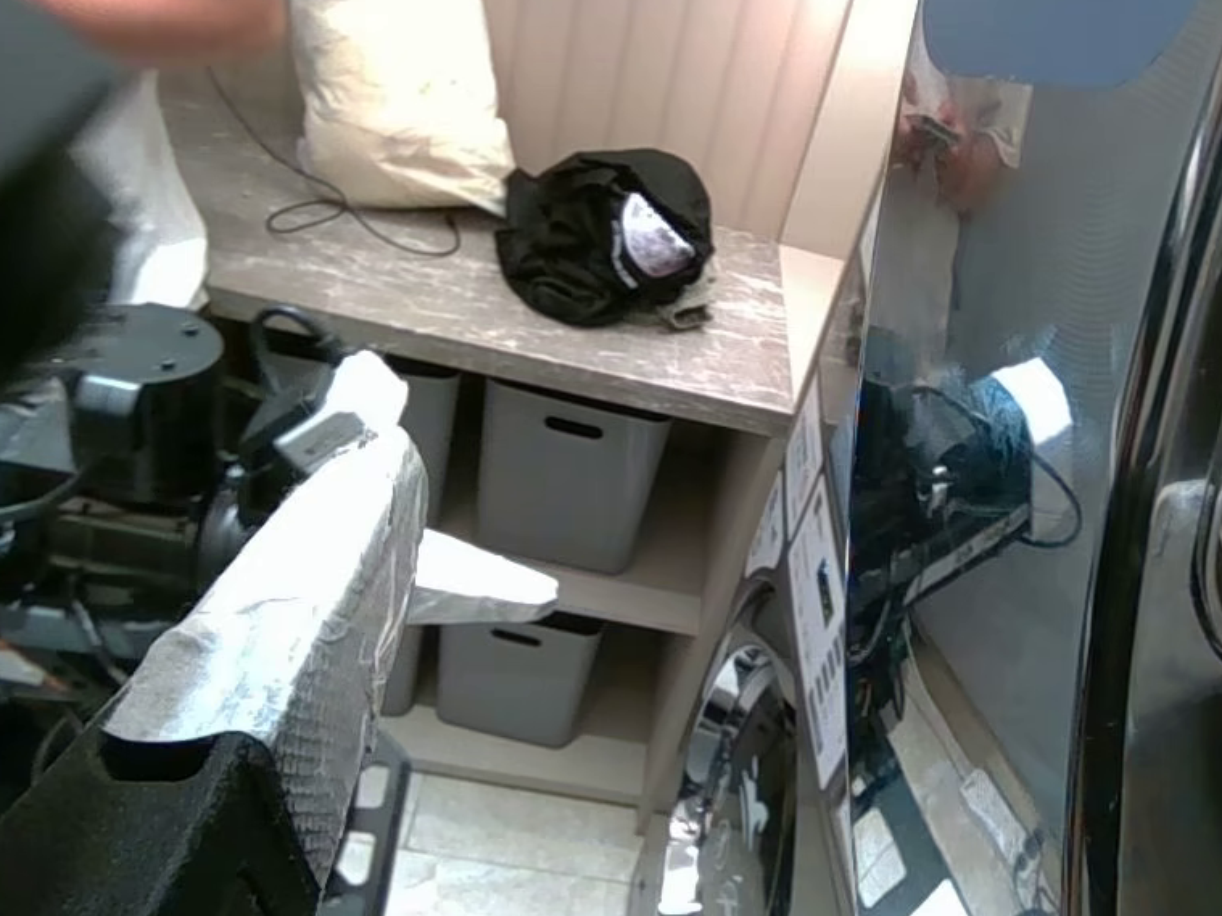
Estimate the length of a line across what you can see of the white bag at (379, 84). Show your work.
Actual size ≈ 23.5 cm
Edge pixels: (302, 90), (493, 77)
Size in pixels = √((493 − 302)² + (90 − 77)²) = 191 px
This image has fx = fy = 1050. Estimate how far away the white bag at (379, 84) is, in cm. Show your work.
Depth = focal length × actual size ÷ size in pixels = 1050 × 23.5 ÷ 191 = 129.2 cm
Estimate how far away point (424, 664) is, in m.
1.821
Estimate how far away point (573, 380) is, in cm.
122.1
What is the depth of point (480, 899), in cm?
167.6
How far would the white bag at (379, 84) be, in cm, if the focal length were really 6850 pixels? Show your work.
Depth = focal length × actual size ÷ size in pixels = 6850 × 23.5 ÷ 191 = 842.8 cm
